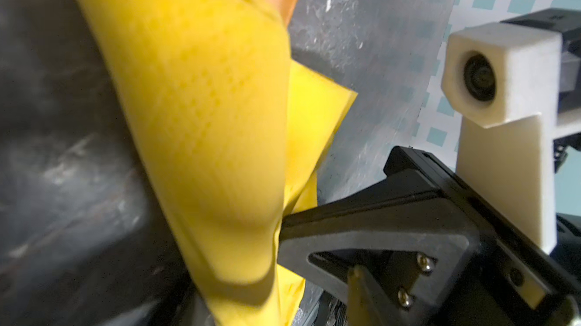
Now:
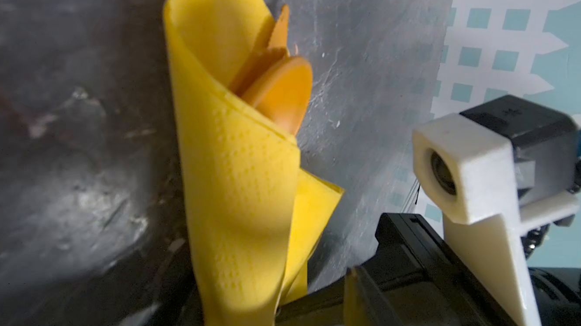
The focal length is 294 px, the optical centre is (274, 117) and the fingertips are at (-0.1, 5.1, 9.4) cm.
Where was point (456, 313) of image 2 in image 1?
[474, 224]
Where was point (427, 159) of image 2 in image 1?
[461, 69]
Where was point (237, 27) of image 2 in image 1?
out of view
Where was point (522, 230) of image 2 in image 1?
[556, 135]
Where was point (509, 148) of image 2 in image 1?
[558, 42]
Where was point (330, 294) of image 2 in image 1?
[343, 206]
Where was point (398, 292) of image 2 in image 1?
[413, 205]
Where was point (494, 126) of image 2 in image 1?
[541, 25]
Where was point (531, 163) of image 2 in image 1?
[576, 63]
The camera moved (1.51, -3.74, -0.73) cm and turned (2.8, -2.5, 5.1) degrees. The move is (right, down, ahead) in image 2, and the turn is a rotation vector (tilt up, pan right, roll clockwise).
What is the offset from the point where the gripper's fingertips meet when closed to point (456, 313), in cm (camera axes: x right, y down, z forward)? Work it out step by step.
Match in image 1: (474, 224)
Lens distortion: small
With the camera's turn undone = (474, 224) rotated by (-2.8, 2.5, -5.1) degrees = (507, 224)
Disparity in y = 224 - 313 = -89 px
Pixels from centre = 224 - 117 = 107 px
Depth = (focal length · move down - pixels from centre · move ahead) / disparity = (294 · (-3.74) - 107 · (-0.73)) / (-89) = (-1099.56 - (-78.11)) / (-89) = -1021.45 / (-89) = 11.5 cm
Right of the camera ≈ 7.2 cm
Down from the camera ≈ 7.2 cm
Offset = (right, down, depth) - fingertips = (7.2, 7.2, 11.5) - (-0.1, 5.1, 9.4) = (7.3, 2.1, 2.1) cm
Is that point where the fingertips would close? no
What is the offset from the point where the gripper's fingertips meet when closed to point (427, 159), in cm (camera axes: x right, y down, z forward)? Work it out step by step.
Match in image 1: (461, 69)
Lens distortion: small
With the camera's turn undone = (461, 69) rotated by (-2.8, 2.5, -5.1) degrees = (473, 65)
Disparity in y = 65 - 159 = -94 px
Pixels from centre = 65 - 117 = -52 px
Depth = (focal length · move down - pixels from centre · move ahead) / disparity = (294 · (-3.74) - (-52) · (-0.73)) / (-94) = (-1099.56 - 37.96) / (-94) = -1137.52 / (-94) = 12.1 cm
Right of the camera = (x - centre x) · depth / focal length = (427 - 274) · 12.1 / 294 = 6.3 cm
Down from the camera = (y - centre y) · depth / focal length = (159 - 117) · 12.1 / 294 = 1.7 cm
Offset = (right, down, depth) - fingertips = (6.3, 1.7, 12.1) - (-0.1, 5.1, 9.4) = (6.4, -3.4, 2.7) cm
Is that point where the fingertips would close? no
